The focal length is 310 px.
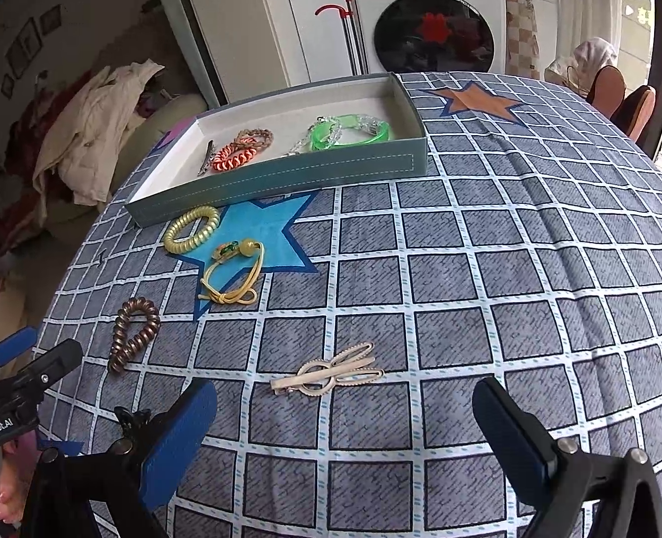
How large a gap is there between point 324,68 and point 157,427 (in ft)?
4.754

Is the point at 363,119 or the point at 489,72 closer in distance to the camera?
the point at 363,119

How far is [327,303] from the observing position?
175 millimetres

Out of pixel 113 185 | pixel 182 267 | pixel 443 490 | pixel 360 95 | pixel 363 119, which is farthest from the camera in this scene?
pixel 113 185

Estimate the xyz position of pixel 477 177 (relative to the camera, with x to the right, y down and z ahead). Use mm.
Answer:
(119, -78, 223)

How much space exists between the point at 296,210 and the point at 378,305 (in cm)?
10.9

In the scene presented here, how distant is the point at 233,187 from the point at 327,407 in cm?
19.3

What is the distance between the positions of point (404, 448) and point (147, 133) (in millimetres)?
1115

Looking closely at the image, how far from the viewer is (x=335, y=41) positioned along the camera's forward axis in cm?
104.6

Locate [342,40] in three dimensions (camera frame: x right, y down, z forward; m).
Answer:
(0.037, -0.985, 1.035)

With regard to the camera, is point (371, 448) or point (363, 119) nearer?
point (371, 448)

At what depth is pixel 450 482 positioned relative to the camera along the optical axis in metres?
0.101

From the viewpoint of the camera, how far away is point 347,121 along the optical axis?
297 mm

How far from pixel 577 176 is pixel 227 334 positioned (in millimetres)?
320

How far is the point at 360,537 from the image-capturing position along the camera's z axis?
93 millimetres

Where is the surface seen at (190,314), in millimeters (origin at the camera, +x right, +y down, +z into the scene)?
(-97, 30, 193)

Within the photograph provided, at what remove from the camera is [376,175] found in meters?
0.235

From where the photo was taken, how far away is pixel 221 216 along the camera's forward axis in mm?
256

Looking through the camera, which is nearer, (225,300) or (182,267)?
(225,300)

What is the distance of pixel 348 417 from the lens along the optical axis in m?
0.130

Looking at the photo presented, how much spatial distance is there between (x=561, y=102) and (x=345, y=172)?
39.8 cm

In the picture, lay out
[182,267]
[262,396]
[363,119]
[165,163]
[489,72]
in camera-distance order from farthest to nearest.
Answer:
[489,72]
[165,163]
[363,119]
[182,267]
[262,396]

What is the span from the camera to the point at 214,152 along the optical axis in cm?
34.5
